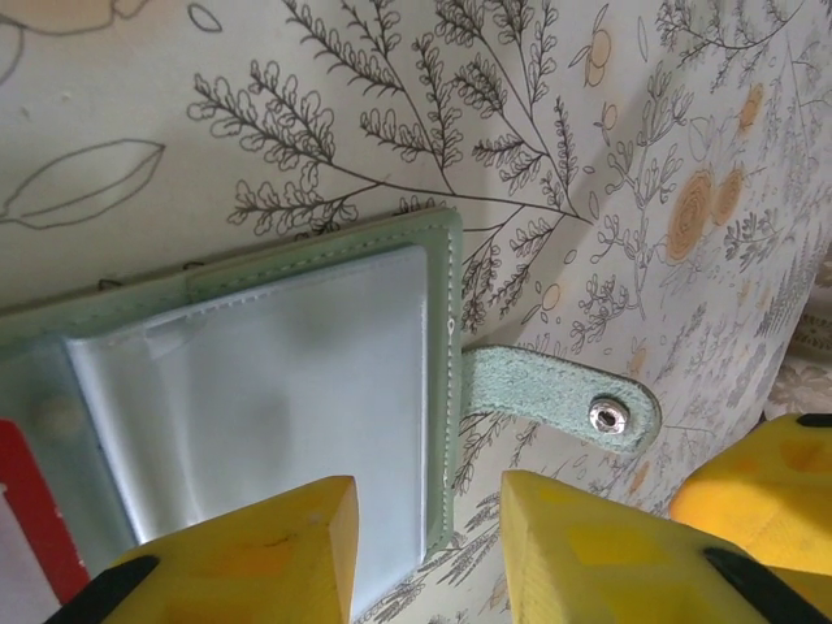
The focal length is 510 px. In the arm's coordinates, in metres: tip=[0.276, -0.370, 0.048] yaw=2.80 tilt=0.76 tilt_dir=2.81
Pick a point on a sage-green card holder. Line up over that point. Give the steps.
Sage-green card holder: pixel (174, 399)
Where the gripper would land: (354, 439)
Error right in the image ≈ -0.032 m
Error up in the image ≈ 0.026 m
Image right, in the arm's axes = (cos(yaw), sin(yaw)) = (cos(2.80), sin(2.80)) = (-0.942, 0.335)
Image up, in the arm's axes = (-sin(yaw), cos(yaw)) = (-0.335, -0.942)
Move = error right × image right + error up × image up = -0.032 × (-0.942, 0.335) + 0.026 × (-0.335, -0.942) = (0.021, -0.035) m
Goal = tip + move = (0.276, -0.370) + (0.021, -0.035) = (0.297, -0.405) m
Length of the move = √(0.021² + (-0.035)²) = 0.041 m
Lined up to begin with (within 0.02 m)? 0.041 ≥ 0.02, so no
